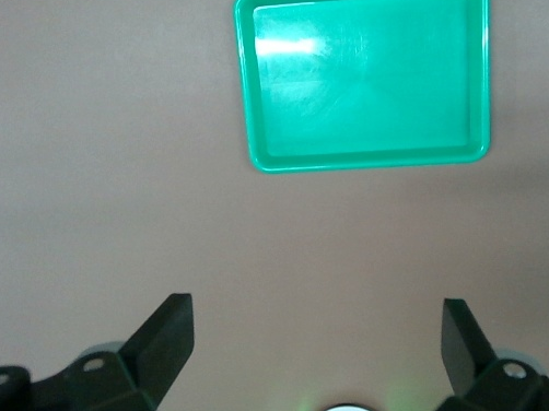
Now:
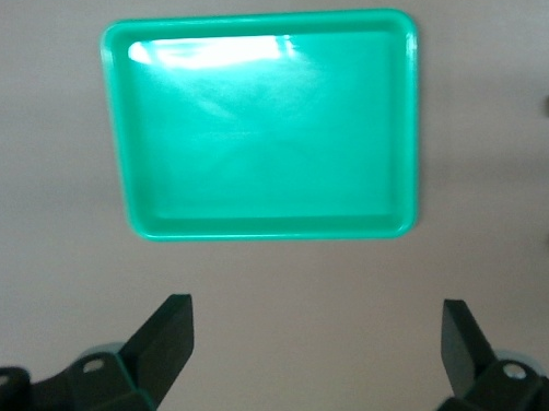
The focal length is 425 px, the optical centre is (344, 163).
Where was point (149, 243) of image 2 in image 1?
[262, 178]
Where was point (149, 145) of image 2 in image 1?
[265, 94]
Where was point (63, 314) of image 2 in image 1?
[188, 244]
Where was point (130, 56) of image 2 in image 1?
[254, 19]
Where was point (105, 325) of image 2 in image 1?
[223, 252]
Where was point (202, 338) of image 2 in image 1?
[305, 261]
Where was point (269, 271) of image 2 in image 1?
[363, 199]
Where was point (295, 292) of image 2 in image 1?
[385, 216]
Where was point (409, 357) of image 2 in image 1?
[482, 272]
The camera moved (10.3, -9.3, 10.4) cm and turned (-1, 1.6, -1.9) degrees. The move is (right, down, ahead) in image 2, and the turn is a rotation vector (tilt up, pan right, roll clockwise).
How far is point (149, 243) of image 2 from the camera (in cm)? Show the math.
Match in image 1: (262, 178)
Lens distortion: small
Corrected for the turn = (262, 178) rotated by (1, -1.6, 1.9) degrees = (249, 168)
Parallax in x = 249 - 149 = 100 px
Pixels from centre = 249 - 344 = -95 px
Depth = (focal length * move right - pixels from centre * move ahead) / parallax = (425 * 10.3 - (-95) * 10.4) / 100 = (4377.5 - (-988)) / 100 = 5365.5 / 100 = 53.7 cm
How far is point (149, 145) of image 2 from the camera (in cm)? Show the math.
Match in image 1: (265, 94)
Lens distortion: small
Corrected for the turn = (265, 94) rotated by (1, -1.6, 1.9) degrees = (255, 83)
Parallax in x = 255 - 149 = 106 px
Pixels from centre = 255 - 344 = -89 px
Depth = (focal length * move right - pixels from centre * move ahead) / parallax = (425 * 10.3 - (-89) * 10.4) / 106 = (4377.5 - (-925.6)) / 106 = 5303.1 / 106 = 50.0 cm
